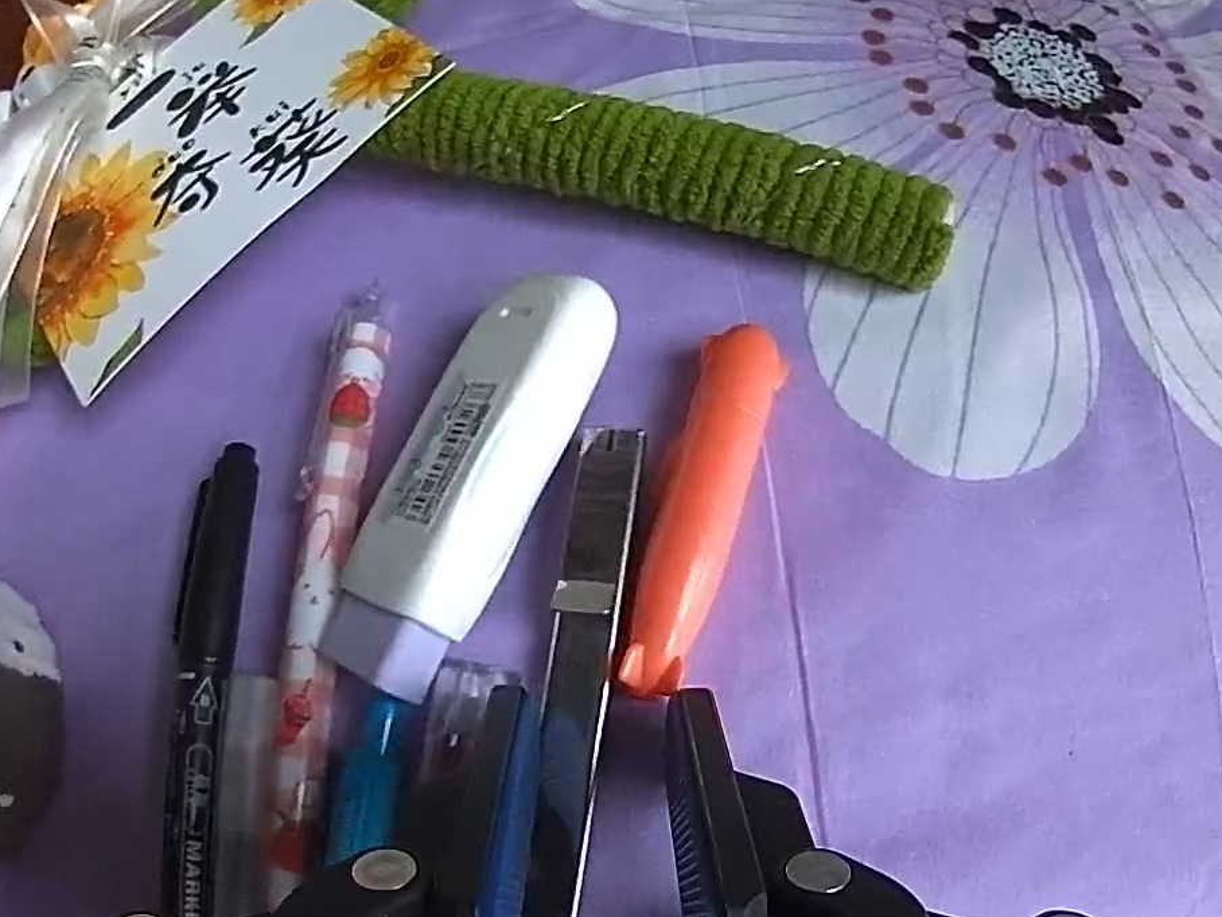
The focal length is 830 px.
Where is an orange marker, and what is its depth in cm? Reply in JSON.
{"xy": [738, 365], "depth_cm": 14.3}
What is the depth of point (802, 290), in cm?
15.9
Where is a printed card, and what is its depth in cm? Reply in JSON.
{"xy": [252, 109], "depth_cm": 16.7}
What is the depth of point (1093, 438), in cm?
13.7
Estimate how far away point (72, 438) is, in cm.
17.4
